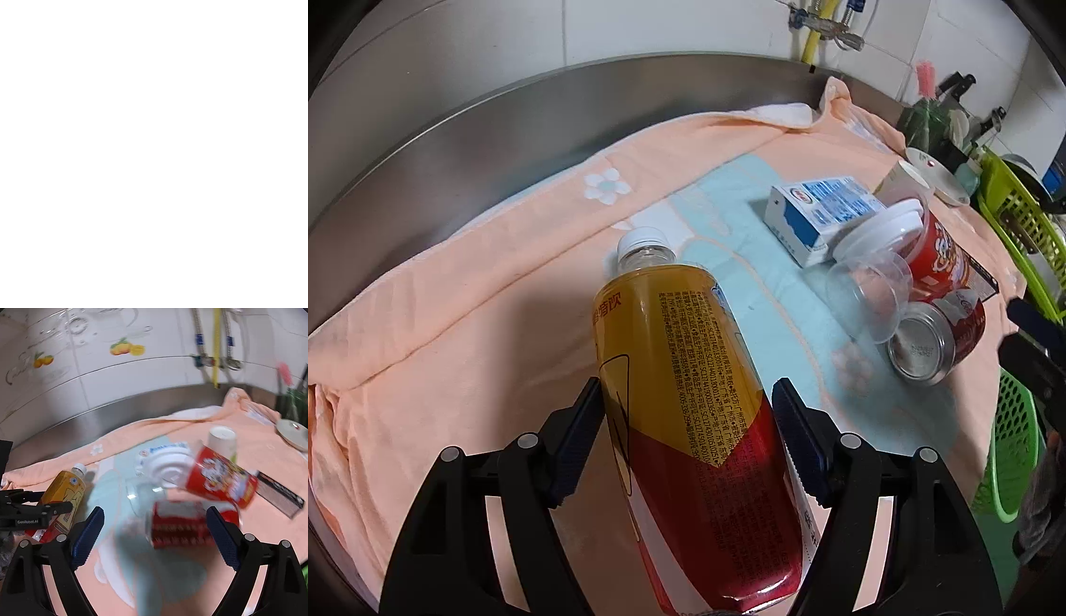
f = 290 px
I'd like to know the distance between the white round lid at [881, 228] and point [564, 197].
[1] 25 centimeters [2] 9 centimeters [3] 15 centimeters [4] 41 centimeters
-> 1
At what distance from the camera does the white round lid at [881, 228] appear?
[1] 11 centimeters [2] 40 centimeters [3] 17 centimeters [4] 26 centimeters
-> 3
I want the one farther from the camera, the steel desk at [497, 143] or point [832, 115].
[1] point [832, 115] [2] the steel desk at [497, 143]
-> 1
